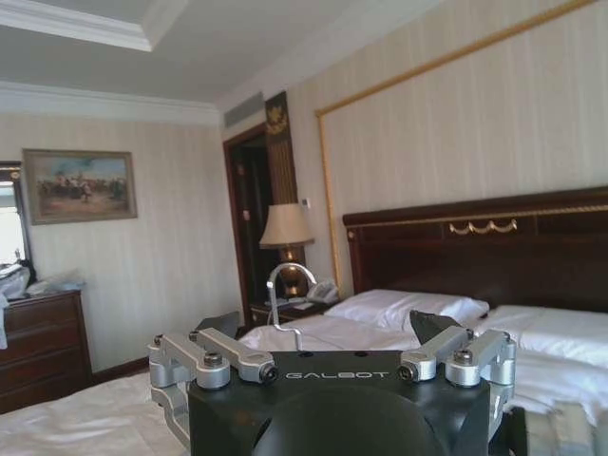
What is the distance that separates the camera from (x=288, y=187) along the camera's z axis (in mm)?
3246

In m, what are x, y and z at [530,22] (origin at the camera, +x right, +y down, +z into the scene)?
(1.046, -0.982, 1.729)

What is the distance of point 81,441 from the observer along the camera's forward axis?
1152 mm

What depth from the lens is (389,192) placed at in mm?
2447

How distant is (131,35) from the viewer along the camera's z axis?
256.1 centimetres

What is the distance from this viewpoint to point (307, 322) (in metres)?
1.984

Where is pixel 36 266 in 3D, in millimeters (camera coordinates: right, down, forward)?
(-2185, 271, 3014)

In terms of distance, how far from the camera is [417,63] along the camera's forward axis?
2.191 metres

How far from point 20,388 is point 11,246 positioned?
3.504 feet

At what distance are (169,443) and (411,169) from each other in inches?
74.64

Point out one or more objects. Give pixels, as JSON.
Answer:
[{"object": "hook", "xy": [274, 302]}]

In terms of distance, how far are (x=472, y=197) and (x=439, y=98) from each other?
0.593m

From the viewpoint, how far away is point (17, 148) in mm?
2960

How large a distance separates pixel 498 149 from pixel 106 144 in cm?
317.1

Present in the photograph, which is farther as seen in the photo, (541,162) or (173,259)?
(173,259)

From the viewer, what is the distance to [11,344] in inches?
98.73

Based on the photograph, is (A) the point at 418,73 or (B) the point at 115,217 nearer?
(A) the point at 418,73

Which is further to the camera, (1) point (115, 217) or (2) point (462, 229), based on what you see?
(1) point (115, 217)
